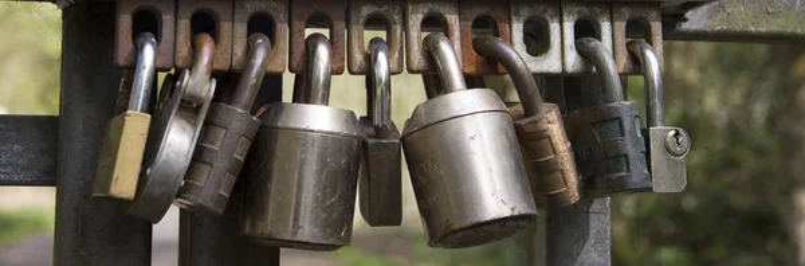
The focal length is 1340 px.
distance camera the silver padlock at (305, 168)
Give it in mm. 690 millimeters.
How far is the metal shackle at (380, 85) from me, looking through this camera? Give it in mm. 714 millimeters.
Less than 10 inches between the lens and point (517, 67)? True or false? False.
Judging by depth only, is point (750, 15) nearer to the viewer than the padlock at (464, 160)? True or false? False.
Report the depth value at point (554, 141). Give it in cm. 72.6 centimeters.
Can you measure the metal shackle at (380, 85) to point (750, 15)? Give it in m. 0.289 meters.
